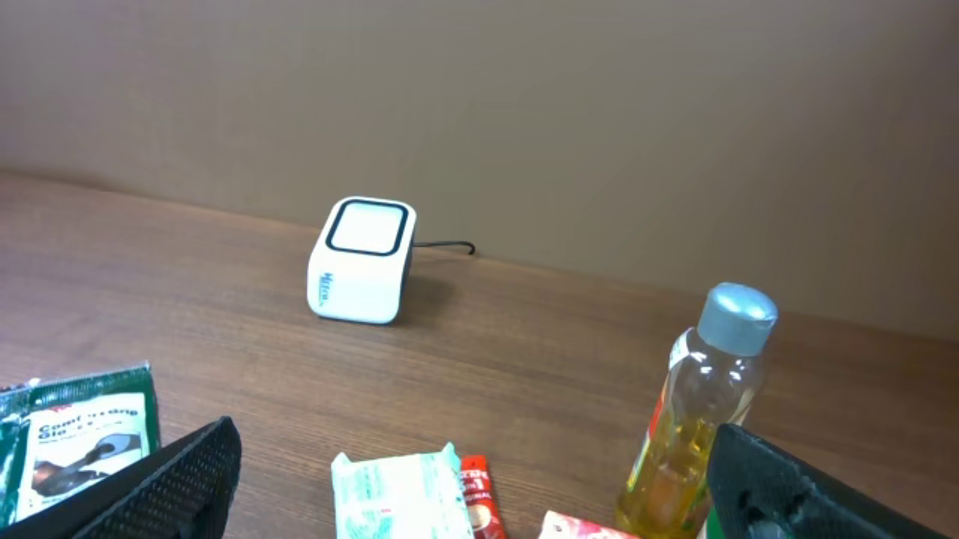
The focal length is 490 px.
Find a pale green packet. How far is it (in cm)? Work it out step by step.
Pixel: (393, 491)
Endpoints: (335, 501), (464, 490)
Apparent size = sqrt((464 - 335)**2 + (501 - 490)**2) = 129 px
Real size ~ 7.1 cm
Distance = focal length * real size / apparent size = 490 * 7.1 / 129 = 27.0 cm
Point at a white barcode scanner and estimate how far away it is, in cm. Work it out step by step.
Pixel: (364, 261)
Endpoints: (312, 253), (407, 265)
Apparent size = sqrt((407 - 312)**2 + (265 - 253)**2) = 96 px
Real size ~ 9.1 cm
Distance = focal length * real size / apparent size = 490 * 9.1 / 96 = 46.4 cm
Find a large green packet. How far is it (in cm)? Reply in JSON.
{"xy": [75, 434], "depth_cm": 29.9}
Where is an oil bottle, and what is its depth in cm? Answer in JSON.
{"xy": [697, 419], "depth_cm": 24.0}
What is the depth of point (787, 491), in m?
0.072
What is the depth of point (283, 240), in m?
0.625
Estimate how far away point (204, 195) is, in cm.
69.2
